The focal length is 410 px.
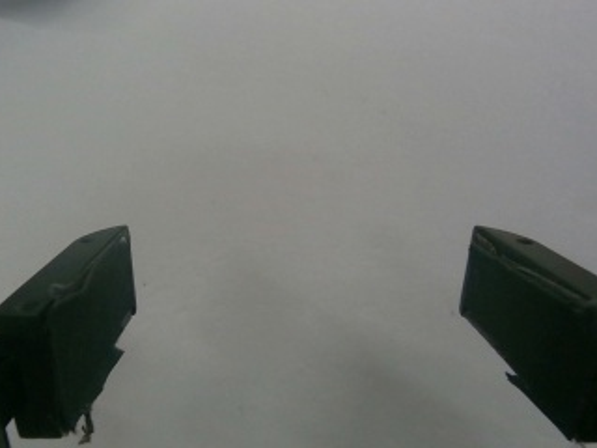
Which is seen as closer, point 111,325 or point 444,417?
point 111,325

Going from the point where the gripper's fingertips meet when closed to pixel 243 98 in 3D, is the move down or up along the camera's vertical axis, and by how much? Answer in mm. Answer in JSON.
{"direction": "up", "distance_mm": 64}

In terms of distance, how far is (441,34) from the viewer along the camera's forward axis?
0.227m

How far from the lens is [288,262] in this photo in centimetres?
14.3

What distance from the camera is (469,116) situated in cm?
19.3

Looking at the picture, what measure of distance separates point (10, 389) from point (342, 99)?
0.168 metres

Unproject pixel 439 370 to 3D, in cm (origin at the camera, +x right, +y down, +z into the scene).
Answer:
(4.3, 4.6, 13.0)

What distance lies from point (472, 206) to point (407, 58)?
0.091m

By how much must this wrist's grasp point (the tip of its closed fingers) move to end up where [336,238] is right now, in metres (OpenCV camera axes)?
(0.015, -0.001, 0.037)

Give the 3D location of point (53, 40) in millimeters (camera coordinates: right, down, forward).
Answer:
(-124, -93, 194)

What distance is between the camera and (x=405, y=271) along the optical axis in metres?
0.147

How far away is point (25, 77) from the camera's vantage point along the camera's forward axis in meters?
0.177

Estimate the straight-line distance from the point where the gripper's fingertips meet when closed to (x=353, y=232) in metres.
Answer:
0.045

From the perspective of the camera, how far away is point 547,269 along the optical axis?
7.5 centimetres

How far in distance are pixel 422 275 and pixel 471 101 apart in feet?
0.328

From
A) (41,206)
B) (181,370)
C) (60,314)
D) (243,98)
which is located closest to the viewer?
(60,314)

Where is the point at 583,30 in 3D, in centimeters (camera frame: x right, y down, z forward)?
(15.9, -10.9, 24.2)

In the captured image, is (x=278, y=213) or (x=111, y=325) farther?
(x=278, y=213)

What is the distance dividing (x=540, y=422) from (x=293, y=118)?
0.139 m

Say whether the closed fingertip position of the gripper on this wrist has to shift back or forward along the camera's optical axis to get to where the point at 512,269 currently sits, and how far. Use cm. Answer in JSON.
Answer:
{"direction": "back", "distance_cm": 3.3}

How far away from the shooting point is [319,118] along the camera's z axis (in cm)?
18.1

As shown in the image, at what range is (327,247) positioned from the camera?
0.148m

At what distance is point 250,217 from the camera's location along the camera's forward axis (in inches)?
5.93

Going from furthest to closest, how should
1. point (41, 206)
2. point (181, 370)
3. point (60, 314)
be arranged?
point (41, 206)
point (181, 370)
point (60, 314)

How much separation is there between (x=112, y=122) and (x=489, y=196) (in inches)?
6.27

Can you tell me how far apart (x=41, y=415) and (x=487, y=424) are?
11.8cm

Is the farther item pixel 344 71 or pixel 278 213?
pixel 344 71
